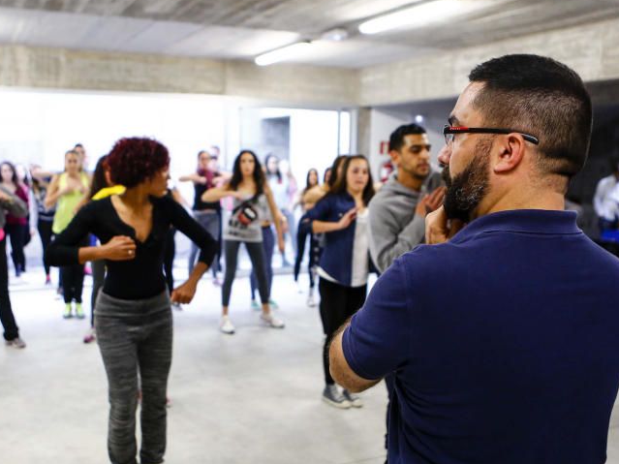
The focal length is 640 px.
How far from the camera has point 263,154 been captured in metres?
12.8

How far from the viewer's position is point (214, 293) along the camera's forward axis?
8301 millimetres

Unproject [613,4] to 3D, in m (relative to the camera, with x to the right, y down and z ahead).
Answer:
(2.82, -2.11, 6.26)

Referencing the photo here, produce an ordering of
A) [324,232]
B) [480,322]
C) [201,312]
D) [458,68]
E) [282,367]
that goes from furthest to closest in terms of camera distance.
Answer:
[458,68], [201,312], [282,367], [324,232], [480,322]

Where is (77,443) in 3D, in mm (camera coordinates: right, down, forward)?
(-1387, 1259, 3690)

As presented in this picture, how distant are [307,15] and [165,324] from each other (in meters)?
4.48

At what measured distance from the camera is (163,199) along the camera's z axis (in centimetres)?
310

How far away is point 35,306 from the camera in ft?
23.7

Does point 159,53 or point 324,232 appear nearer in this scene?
point 324,232

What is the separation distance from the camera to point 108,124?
13618 millimetres

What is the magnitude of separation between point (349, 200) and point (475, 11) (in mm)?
3039

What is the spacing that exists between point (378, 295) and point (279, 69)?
929 centimetres

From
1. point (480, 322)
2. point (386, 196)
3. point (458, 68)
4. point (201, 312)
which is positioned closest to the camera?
point (480, 322)

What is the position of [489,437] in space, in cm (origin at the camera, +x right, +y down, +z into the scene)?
(29, 33, 102)

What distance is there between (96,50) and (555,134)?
330 inches

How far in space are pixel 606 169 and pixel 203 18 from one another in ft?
32.2

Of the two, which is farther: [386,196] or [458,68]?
[458,68]

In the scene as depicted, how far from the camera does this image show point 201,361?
17.7ft

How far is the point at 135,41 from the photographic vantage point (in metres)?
7.95

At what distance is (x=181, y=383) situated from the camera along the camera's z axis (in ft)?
15.9

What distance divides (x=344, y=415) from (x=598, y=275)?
3442 millimetres

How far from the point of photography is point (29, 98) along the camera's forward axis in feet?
41.4

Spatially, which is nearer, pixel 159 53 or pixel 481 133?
pixel 481 133
